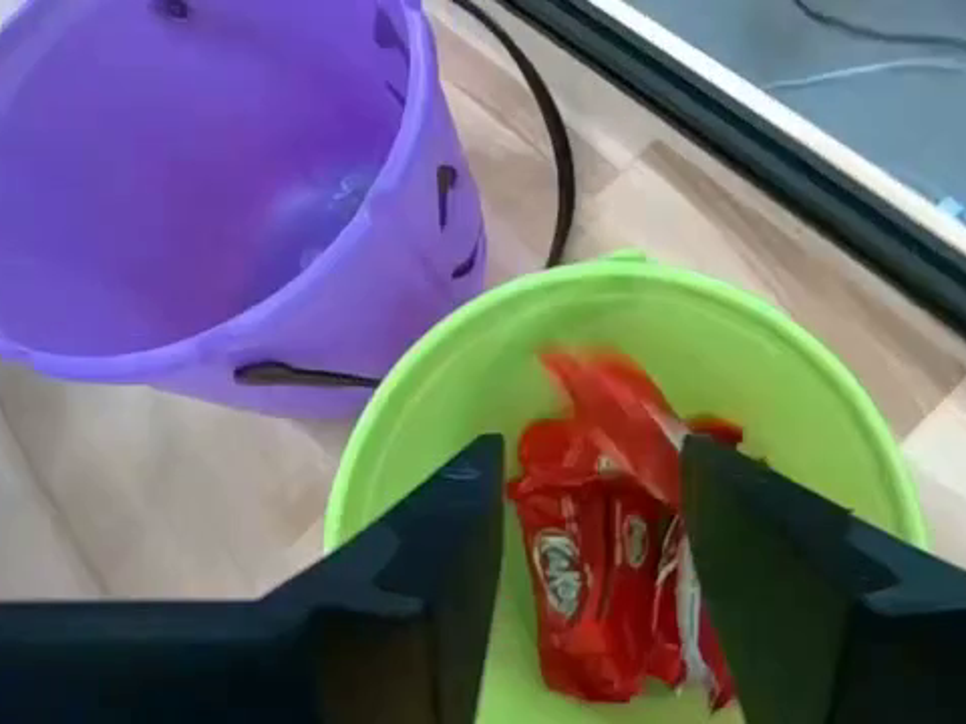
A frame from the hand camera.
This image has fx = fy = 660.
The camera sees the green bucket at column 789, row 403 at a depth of 186 millimetres.
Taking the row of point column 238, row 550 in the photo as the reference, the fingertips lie above it.
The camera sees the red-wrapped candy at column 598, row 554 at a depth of 231 millimetres.
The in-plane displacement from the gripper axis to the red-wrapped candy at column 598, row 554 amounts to 8 millimetres right and 90 millimetres down.
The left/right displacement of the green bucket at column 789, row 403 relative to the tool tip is 59 millimetres right.
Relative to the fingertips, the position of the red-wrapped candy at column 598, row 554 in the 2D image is lower.
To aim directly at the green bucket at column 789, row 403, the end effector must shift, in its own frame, down.
